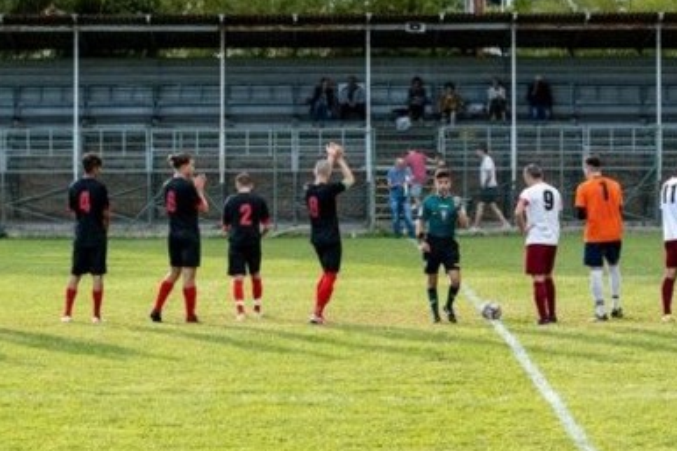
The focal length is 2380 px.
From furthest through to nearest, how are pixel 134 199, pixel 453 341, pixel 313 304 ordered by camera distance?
pixel 134 199
pixel 313 304
pixel 453 341

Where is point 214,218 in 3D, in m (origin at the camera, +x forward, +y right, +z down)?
(50.33, -2.60, -0.15)

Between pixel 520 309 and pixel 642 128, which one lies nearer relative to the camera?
pixel 520 309

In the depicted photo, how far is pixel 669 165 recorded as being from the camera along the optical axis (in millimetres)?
51717

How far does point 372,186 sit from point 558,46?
27.4 ft

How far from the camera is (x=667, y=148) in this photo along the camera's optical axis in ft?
176

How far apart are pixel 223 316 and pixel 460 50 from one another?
109 ft

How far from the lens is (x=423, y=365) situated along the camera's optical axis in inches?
851

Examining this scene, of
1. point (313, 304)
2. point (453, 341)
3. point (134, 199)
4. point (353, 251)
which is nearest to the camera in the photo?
point (453, 341)

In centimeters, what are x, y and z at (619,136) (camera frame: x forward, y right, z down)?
(5402, 640, -203)

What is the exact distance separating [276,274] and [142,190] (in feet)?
53.4

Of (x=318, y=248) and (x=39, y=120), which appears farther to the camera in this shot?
(x=39, y=120)

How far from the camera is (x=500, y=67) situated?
5871 centimetres

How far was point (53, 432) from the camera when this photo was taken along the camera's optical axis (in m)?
17.4

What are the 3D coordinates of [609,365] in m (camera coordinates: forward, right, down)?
(21.43, 2.44, 1.26)

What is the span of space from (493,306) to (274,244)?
19116 millimetres

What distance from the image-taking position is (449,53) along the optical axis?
2380 inches

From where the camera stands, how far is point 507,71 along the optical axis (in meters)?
58.4

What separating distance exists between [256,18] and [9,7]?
13.3 metres

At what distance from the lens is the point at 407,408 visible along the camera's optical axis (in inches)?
730

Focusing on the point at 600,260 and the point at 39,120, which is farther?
the point at 39,120

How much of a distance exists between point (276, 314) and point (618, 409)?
9575mm

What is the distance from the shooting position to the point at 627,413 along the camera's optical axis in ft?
59.3
